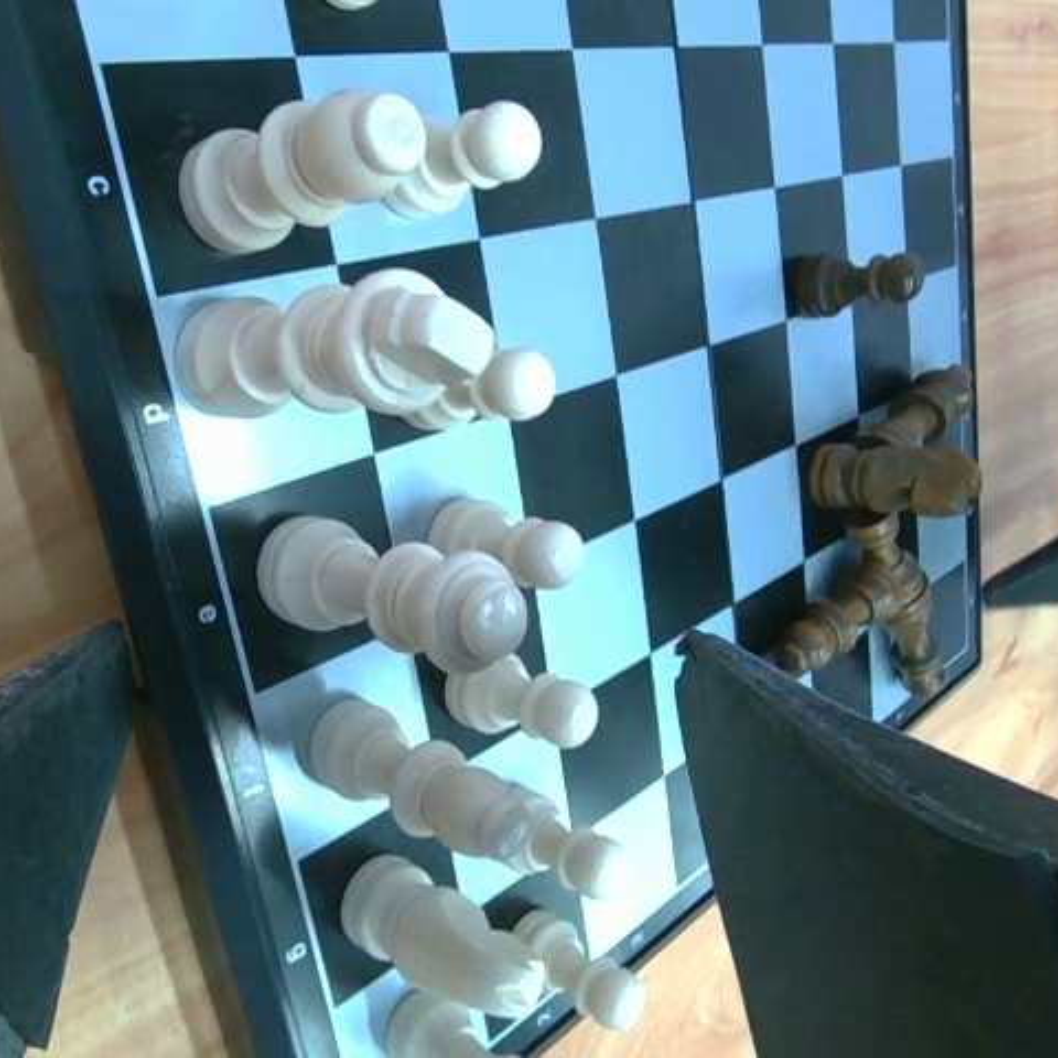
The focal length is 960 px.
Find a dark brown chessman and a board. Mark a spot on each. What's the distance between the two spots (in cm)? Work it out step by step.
Dark brown chessman: at (827, 285), depth ≈ 23.1 cm
Board: at (750, 122), depth ≈ 21.7 cm
Offset across the image ≈ 4.1 cm
Depth offset = 23.1 − 21.7 = 1.4 cm
Total distance = √(offset across the image² + depth offset²) = √(4.1² + 1.4²) = 4.3 cm
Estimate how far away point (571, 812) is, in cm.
20.6
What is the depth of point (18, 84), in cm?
12.4
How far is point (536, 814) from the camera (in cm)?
15.3
